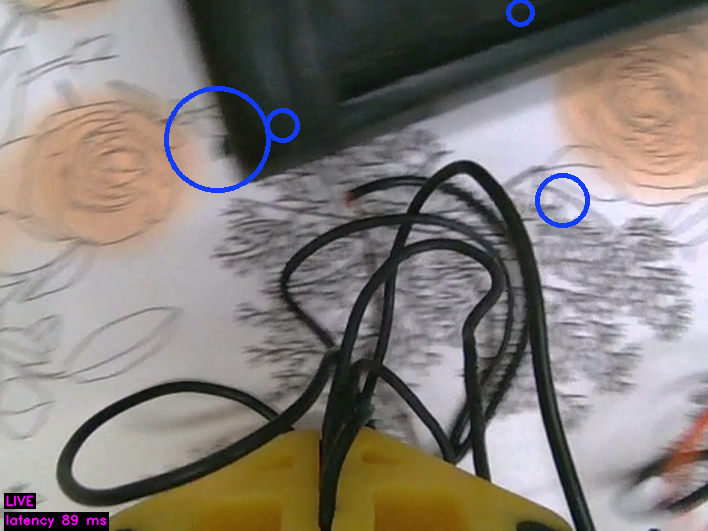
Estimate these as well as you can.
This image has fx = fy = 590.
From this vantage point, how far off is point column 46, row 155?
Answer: 9.9 centimeters
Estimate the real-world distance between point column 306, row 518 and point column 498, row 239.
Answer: 6.3 centimeters
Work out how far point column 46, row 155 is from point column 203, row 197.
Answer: 2.9 centimeters
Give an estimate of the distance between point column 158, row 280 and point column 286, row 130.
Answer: 4.2 centimeters
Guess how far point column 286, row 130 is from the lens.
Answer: 7.3 centimeters
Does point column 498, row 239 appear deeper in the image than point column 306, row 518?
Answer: Yes
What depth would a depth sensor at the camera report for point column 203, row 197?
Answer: 10.2 centimeters
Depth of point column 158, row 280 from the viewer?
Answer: 9.9 centimeters
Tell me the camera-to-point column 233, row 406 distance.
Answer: 9.9 centimeters
